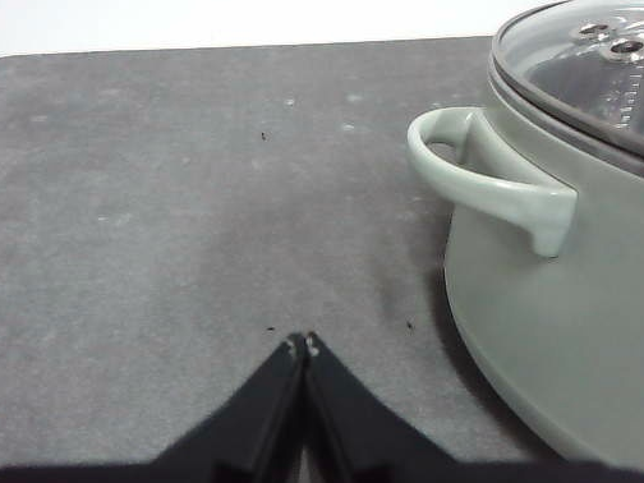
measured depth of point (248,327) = 0.307 m
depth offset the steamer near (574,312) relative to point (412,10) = -0.559 m
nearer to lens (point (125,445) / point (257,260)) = point (125,445)
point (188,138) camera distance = 0.503 m
